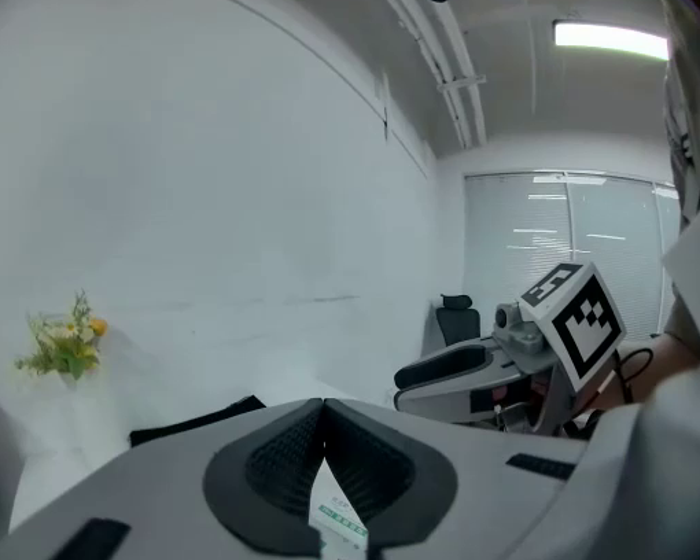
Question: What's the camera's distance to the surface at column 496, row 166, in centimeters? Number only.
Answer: 182.6

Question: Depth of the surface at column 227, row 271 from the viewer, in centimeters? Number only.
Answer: 45.3

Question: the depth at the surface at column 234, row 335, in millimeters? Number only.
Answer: 466

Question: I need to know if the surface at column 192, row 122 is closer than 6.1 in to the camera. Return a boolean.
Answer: False

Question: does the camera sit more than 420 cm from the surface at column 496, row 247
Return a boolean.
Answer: False

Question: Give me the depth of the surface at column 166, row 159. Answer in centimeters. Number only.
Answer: 31.5

